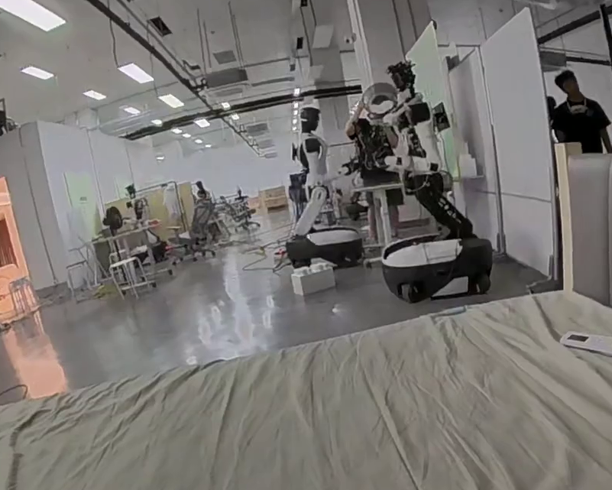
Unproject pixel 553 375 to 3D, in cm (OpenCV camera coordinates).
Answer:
(40.9, 19.5, 61.4)

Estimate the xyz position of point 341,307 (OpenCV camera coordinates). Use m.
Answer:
(0.239, 0.422, 2.925)

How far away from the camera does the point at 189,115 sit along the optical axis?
287.66 inches

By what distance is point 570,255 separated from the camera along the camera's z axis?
0.990m

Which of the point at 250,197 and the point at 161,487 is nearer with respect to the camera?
the point at 161,487

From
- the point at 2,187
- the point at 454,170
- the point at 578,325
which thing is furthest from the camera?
the point at 2,187

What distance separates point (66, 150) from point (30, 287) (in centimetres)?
242.0

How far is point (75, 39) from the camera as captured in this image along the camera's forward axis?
20.344 ft

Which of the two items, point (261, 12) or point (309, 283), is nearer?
point (309, 283)

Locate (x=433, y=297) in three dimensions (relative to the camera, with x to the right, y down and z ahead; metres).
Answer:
(0.812, 0.316, 2.680)

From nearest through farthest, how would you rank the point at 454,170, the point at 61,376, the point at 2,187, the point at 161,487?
1. the point at 161,487
2. the point at 61,376
3. the point at 454,170
4. the point at 2,187

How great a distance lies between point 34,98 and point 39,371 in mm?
5723

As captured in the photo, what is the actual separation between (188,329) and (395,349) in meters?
2.728

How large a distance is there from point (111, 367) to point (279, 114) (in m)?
5.412

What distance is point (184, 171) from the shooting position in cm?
724.2

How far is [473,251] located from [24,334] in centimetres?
500.9

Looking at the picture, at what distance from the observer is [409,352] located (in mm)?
822

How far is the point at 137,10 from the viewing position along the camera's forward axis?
6616mm

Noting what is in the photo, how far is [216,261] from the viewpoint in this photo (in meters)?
6.020

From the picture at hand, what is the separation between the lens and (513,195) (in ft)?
9.976

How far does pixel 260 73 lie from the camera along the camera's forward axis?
7566 millimetres

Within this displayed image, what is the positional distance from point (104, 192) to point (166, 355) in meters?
5.249

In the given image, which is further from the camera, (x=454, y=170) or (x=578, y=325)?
(x=454, y=170)
